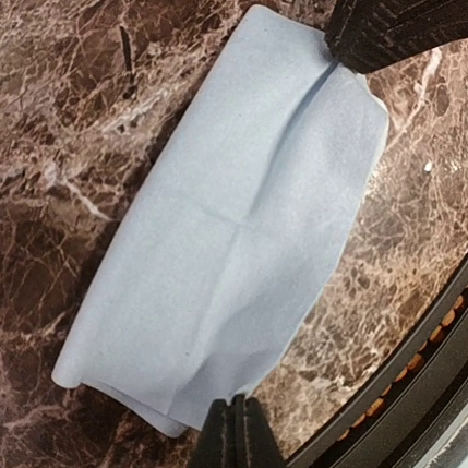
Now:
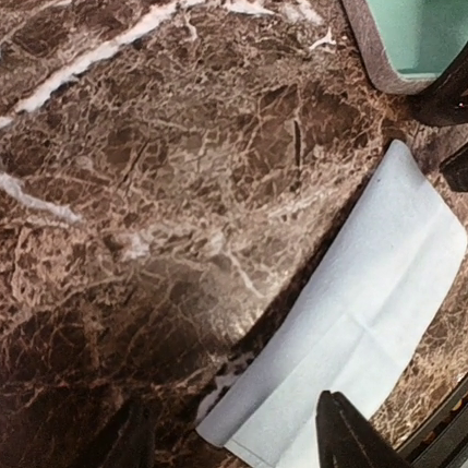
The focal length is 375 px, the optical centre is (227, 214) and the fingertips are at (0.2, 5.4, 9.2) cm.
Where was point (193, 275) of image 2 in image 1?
[34, 212]
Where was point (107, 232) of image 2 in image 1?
out of view
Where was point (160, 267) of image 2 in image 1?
[2, 212]
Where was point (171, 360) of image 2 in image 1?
[33, 306]
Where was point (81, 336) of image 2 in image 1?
out of view
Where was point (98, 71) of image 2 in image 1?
out of view
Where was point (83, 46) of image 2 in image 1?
out of view
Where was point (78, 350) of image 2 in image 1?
out of view
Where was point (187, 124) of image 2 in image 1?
[6, 69]
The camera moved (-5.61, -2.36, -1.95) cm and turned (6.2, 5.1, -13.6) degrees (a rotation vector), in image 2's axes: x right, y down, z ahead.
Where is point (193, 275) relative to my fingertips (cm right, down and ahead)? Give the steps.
In image 1: (34, 212)
Lens distortion: too large to triangulate
Depth ≈ 11.7 cm
Right of the camera = (x - centre x) * depth / focal length = (193 - 227) * 11.7 / 375 = -1.1 cm
Down from the camera = (y - centre y) * depth / focal length = (275 - 214) * 11.7 / 375 = 1.9 cm
Offset = (right, down, depth) - fingertips = (-1.1, 1.9, 11.7) - (0.2, 5.4, 9.2) = (-1.3, -3.5, 2.5) cm
Between the fingers? no
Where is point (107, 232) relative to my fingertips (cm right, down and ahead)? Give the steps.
In image 1: out of view, so can't triangulate
Depth ≈ 11.0 cm
Right of the camera = (x - centre x) * depth / focal length = (107 - 227) * 11.0 / 375 = -3.5 cm
Down from the camera = (y - centre y) * depth / focal length = (232 - 214) * 11.0 / 375 = 0.5 cm
Offset = (right, down, depth) - fingertips = (-3.5, 0.5, 11.0) - (0.2, 5.4, 9.2) = (-3.7, -4.9, 1.8) cm
Between the fingers? no
